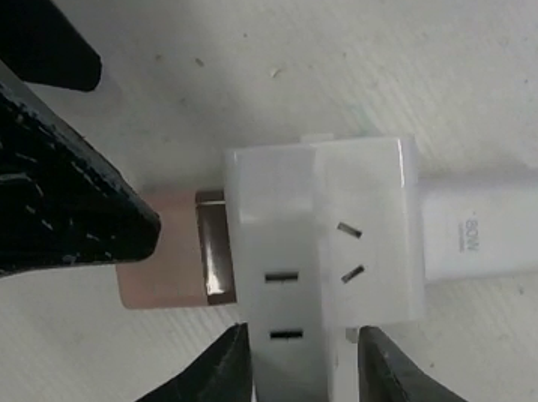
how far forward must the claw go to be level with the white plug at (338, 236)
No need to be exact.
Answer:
4cm
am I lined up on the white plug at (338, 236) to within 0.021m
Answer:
yes
